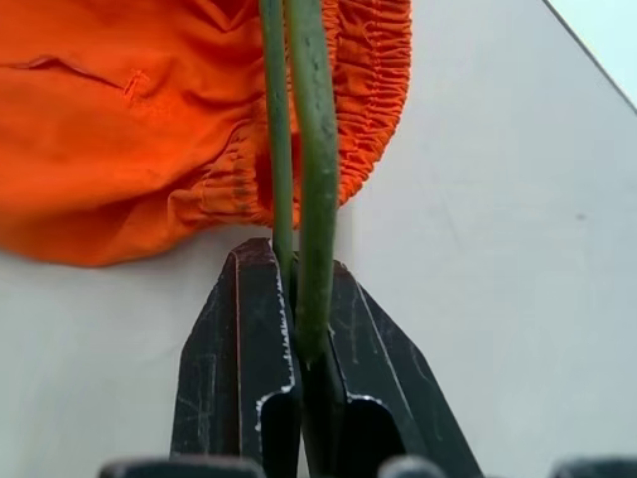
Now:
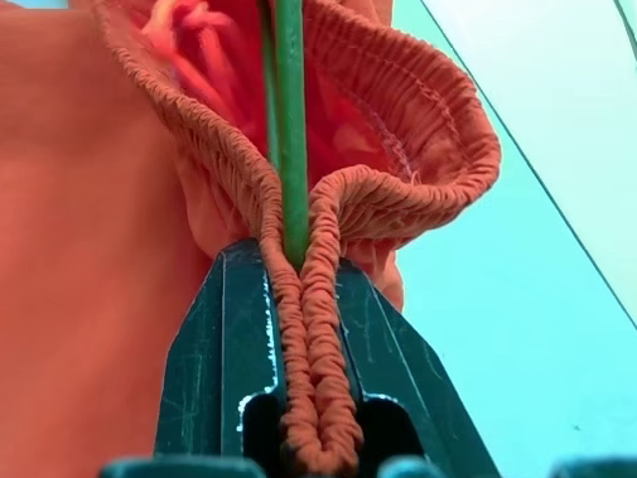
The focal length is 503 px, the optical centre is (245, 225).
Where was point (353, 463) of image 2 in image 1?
on the gripper
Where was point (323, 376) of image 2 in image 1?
moved
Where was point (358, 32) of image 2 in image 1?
moved
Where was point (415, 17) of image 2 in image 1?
out of view
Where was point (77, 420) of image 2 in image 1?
out of view
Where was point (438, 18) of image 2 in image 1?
out of view
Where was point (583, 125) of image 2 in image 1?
out of view
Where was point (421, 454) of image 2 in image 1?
on the gripper
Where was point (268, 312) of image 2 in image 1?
on the gripper
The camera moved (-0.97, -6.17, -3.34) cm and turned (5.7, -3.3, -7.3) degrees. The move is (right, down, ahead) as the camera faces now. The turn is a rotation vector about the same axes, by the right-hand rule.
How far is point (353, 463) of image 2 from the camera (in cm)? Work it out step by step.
In image 1: it moves with the camera, so can't triangulate
Estimated depth ≈ 5.5 cm
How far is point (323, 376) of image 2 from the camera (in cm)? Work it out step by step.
In image 1: it moved, so can't triangulate
Estimated depth ≈ 6.0 cm
